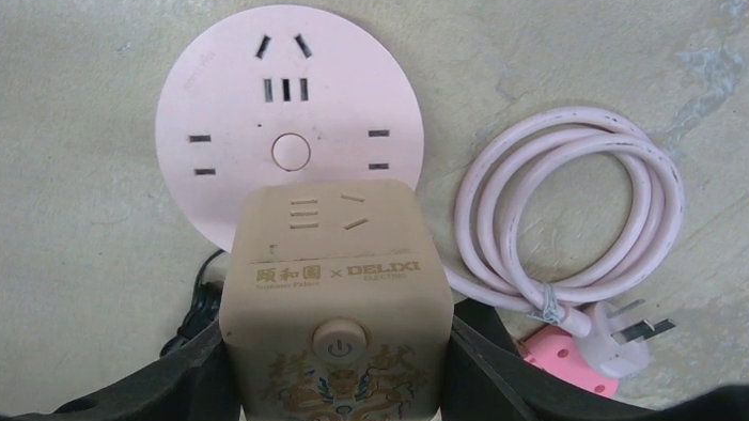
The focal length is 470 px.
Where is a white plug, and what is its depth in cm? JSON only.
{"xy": [611, 347], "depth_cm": 21.5}
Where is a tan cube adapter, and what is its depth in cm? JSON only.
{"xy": [338, 307], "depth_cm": 10.8}
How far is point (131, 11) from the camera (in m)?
0.177
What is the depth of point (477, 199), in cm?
21.3
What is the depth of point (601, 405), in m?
0.075
